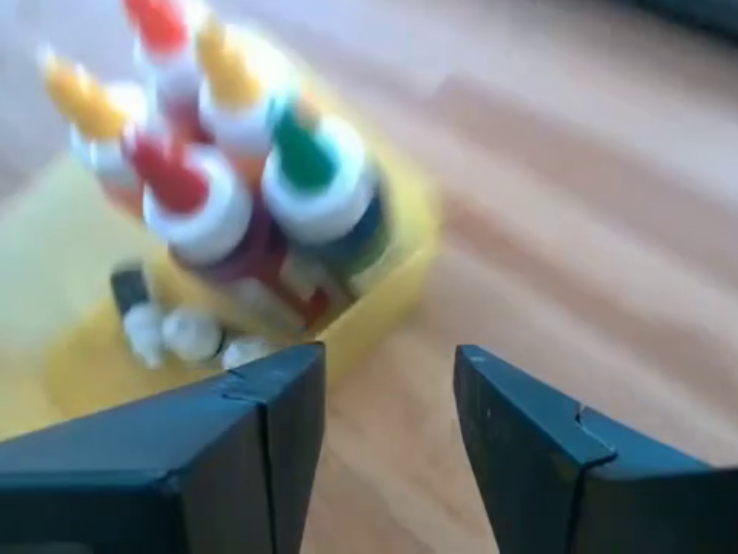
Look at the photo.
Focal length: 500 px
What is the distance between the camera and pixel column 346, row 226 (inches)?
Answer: 6.0 inches
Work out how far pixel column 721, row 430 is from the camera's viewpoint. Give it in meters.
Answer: 0.183 meters
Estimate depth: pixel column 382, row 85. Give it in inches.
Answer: 10.2 inches
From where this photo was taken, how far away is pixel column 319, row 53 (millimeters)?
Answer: 273 millimeters
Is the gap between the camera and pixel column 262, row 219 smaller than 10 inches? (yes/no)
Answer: Yes
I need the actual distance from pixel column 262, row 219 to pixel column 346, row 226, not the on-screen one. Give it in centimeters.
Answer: 2.6 centimeters
